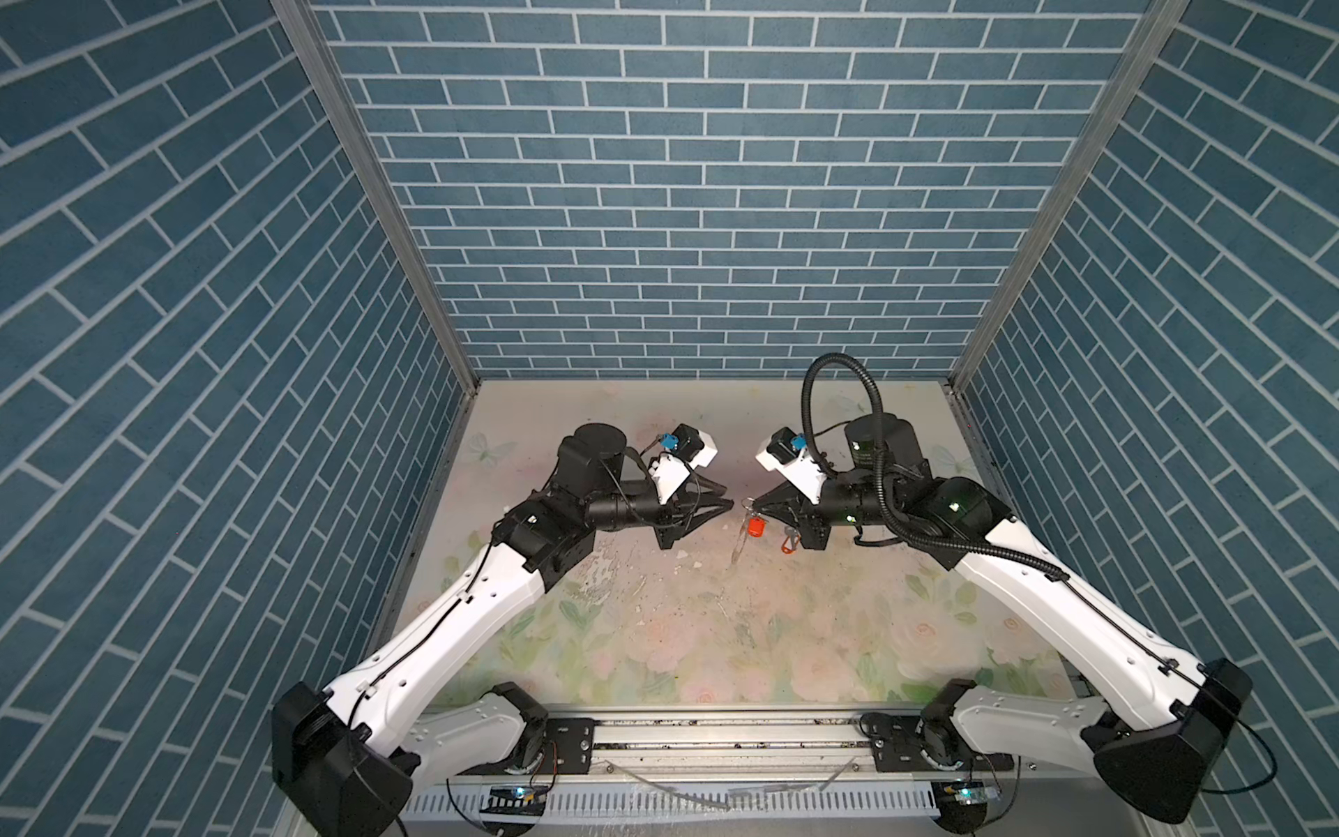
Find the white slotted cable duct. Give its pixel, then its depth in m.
(563, 803), 0.713 m
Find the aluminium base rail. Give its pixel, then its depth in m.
(734, 743), 0.766 m
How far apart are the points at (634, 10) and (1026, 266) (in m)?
0.845
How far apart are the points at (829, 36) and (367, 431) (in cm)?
95.3
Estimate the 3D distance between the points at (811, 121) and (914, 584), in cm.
80.6
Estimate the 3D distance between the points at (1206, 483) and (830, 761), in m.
0.629
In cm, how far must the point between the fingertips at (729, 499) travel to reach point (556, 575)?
23.9
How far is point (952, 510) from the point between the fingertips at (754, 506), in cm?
26.1
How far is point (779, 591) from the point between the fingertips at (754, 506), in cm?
29.2
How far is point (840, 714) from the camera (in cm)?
79.7
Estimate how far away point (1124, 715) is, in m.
0.425
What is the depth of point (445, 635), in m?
0.443
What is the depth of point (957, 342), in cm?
118.9
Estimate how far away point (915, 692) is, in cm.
80.0
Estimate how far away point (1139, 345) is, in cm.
76.8
